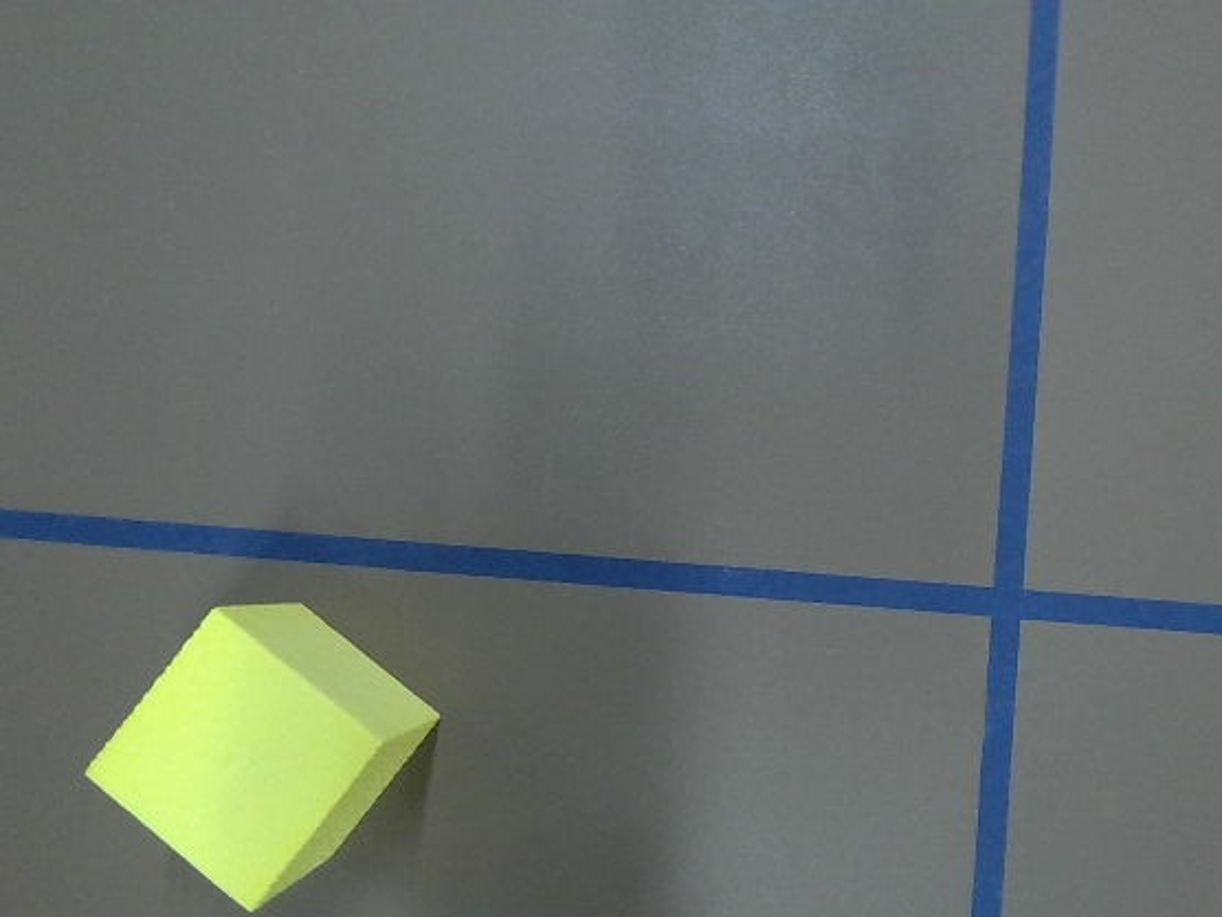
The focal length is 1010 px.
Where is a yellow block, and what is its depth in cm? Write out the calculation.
Position in the image: (271, 735)
Opposite edges: (177, 851), (345, 639)
Size in the image = sqrt((345 - 177)**2 + (851 - 639)**2) = 270 px
True size ~ 7.9 cm
Distance from the camera = focal length * true size / size in the image = 1010 * 7.9 / 270 = 29.6 cm
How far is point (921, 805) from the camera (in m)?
0.342
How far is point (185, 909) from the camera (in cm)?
34.4
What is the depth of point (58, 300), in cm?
35.4
